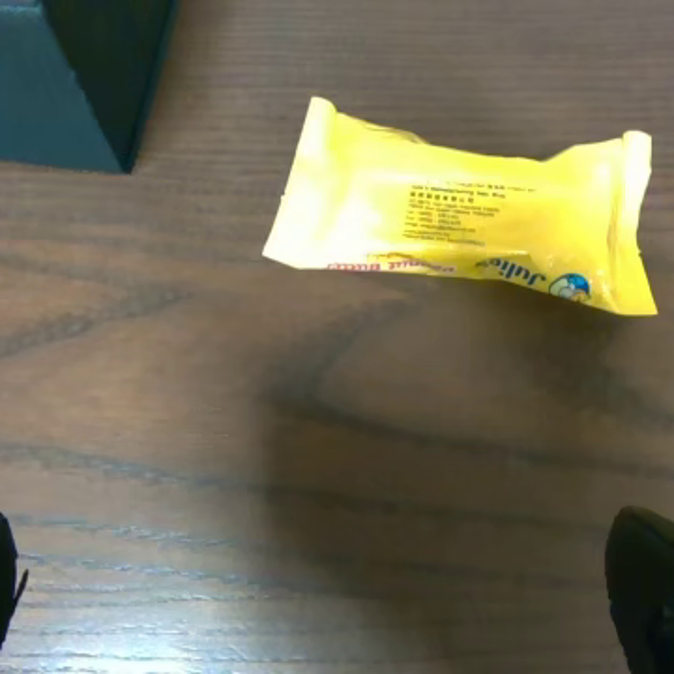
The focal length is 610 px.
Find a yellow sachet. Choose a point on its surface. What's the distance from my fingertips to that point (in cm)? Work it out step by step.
Where the fingertips would meet: at (300, 557), depth ≈ 9.5 cm
Yellow sachet: at (467, 208), depth ≈ 19.8 cm
Forward = object depth - fingertip depth = 19.8 - 9.5 = 10.3 cm
Right of the fingertips ≈ 5.4 cm
Down from the fingertips ≈ -7.6 cm
Straight-line distance = sqrt(forward^2 + right^2 + down^2) = sqrt(10.3^2 + 5.4^2 + (-7.6)^2) = 13.9 cm
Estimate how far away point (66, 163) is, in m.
0.232
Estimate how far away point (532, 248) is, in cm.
19.4
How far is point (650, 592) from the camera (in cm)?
8.0
